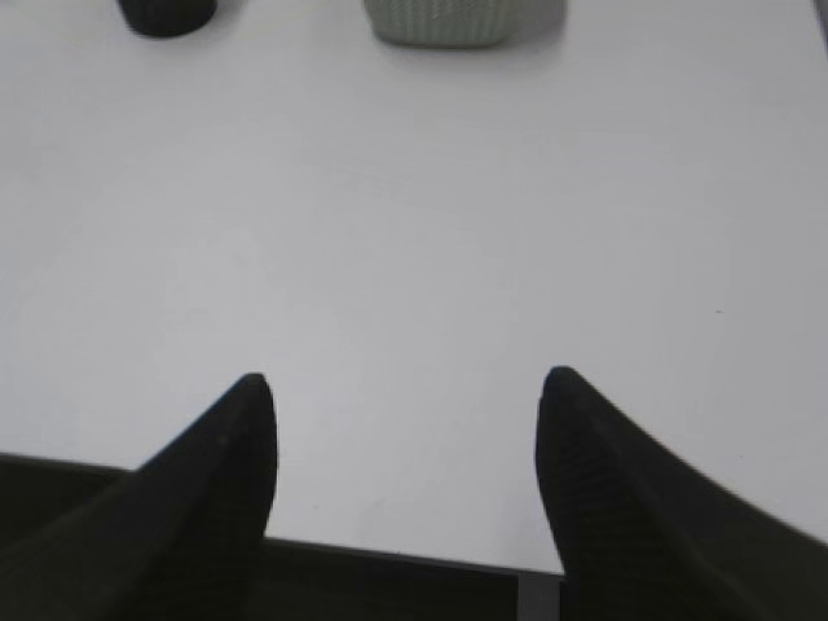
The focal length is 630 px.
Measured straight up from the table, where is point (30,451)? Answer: Point (30,451) is 0 millimetres above the table.
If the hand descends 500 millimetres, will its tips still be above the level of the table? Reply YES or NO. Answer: NO
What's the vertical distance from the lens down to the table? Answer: The camera is 334 millimetres above the table.
